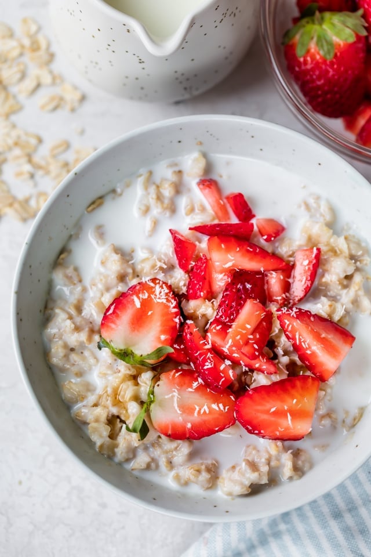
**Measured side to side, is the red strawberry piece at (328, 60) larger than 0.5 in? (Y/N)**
Y

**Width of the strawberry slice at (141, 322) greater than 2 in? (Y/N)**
N

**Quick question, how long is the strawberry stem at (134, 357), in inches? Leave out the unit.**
1.2

